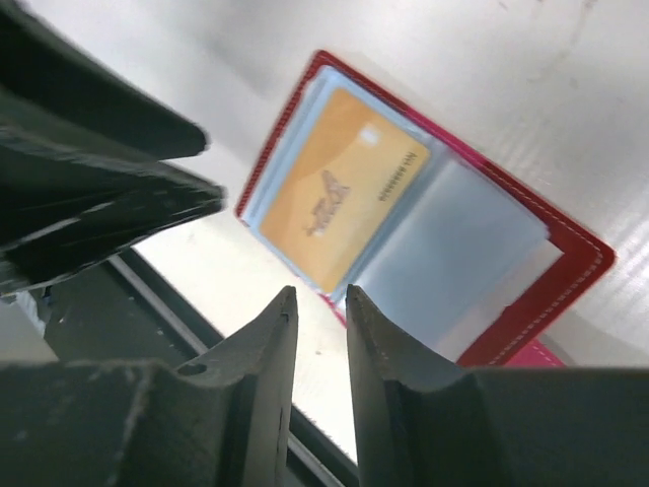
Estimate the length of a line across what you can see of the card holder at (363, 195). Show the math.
True span ≈ 16.1 cm
Edge pixels: (268, 139), (544, 325)
Apparent span = √((544 - 268)² + (325 - 139)²) = 333 px
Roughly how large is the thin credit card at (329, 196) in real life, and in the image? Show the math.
True span ≈ 8.5 cm
Edge pixels: (286, 257), (385, 118)
Apparent span = √((385 - 286)² + (257 - 118)²) = 171 px
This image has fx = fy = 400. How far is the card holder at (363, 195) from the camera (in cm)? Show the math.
Distance = focal length × true span / apparent span = 400 × 16.1 / 333 = 19.3 cm
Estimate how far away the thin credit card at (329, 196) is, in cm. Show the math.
Distance = focal length × true span / apparent span = 400 × 8.5 / 171 = 19.9 cm
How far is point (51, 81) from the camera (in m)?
0.149
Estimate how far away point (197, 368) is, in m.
0.075
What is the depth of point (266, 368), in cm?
7.6
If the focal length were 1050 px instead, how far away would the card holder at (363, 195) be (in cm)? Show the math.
Distance = focal length × true span / apparent span = 1050 × 16.1 / 333 = 50.8 cm
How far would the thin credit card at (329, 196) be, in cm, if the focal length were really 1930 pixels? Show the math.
Distance = focal length × true span / apparent span = 1930 × 8.5 / 171 = 95.9 cm
